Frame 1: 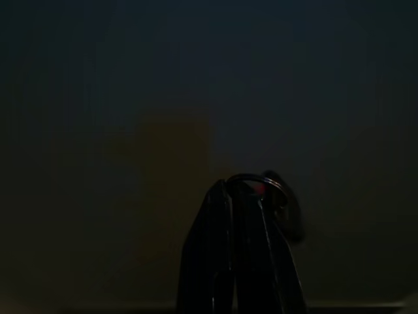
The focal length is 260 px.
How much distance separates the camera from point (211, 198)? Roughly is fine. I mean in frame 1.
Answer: 9cm
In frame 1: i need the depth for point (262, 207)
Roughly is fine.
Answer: 8cm
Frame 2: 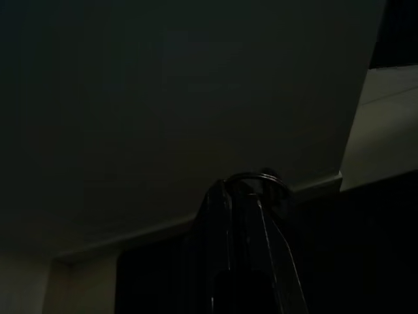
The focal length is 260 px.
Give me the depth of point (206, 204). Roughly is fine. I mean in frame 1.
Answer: 9cm
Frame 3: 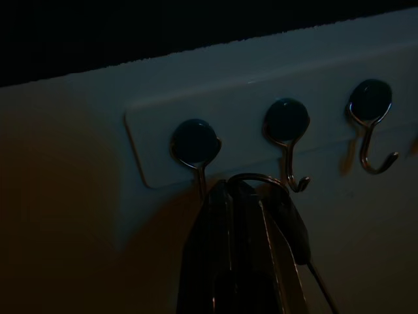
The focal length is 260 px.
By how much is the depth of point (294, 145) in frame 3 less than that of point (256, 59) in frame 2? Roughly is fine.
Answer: 27cm
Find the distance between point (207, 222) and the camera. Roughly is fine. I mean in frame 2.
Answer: 8cm
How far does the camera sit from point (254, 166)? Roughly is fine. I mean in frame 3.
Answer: 13cm
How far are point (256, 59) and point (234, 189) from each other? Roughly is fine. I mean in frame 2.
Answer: 35cm
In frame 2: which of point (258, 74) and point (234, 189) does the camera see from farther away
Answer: Point (258, 74)
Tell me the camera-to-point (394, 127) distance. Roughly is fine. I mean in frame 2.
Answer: 86cm
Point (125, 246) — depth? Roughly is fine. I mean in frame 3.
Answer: 13cm
